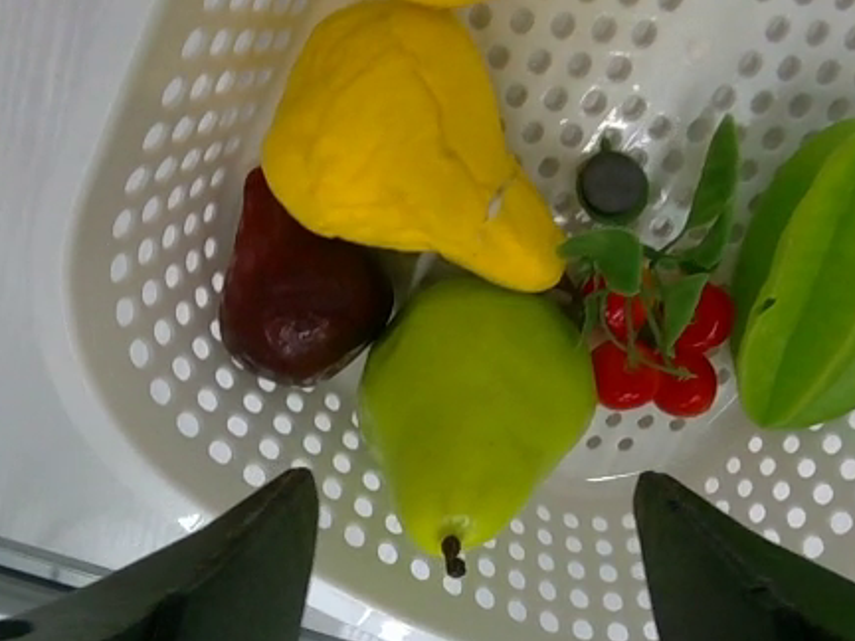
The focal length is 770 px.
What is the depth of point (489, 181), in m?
0.199
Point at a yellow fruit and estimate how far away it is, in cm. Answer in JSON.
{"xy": [384, 155], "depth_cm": 18.2}
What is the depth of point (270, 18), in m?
0.197
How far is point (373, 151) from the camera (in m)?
0.181
